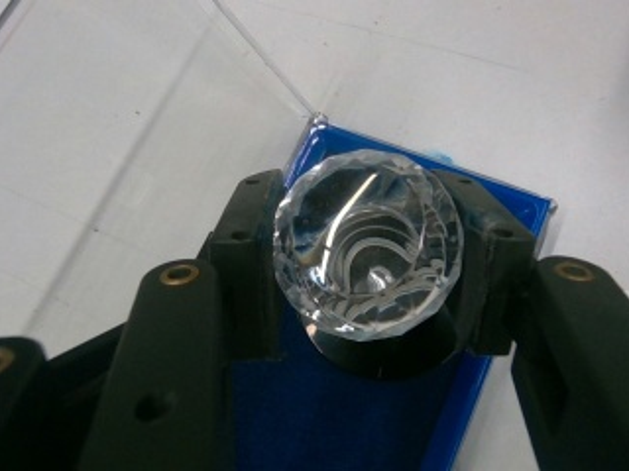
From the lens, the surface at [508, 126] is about 15.4 cm away.
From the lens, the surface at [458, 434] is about 11.7 cm away.
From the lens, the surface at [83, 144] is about 18.9 cm away.
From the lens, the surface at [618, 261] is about 13.4 cm away.
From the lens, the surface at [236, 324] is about 8.6 cm away.
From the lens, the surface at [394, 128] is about 16.2 cm away.
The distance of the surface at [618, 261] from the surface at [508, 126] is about 6.0 cm.
